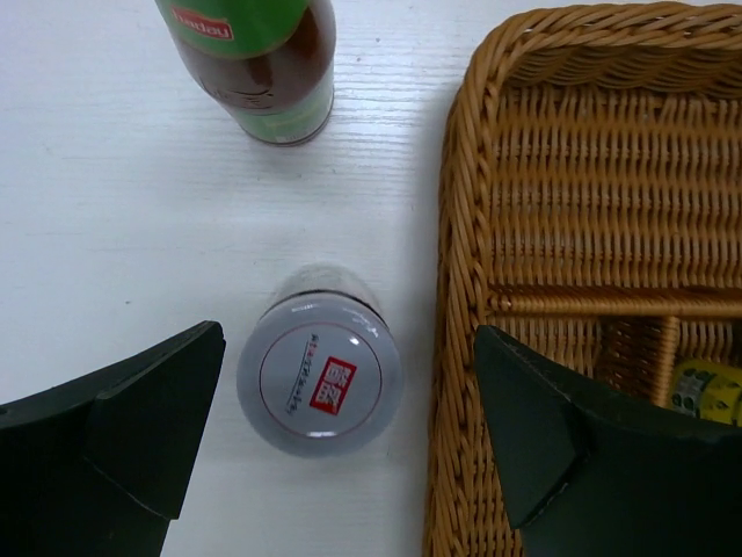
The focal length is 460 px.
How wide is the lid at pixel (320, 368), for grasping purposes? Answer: approximately 0.059 metres
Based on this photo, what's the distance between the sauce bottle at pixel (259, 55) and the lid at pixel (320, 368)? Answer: approximately 0.102 metres
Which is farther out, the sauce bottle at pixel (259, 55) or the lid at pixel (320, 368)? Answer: the lid
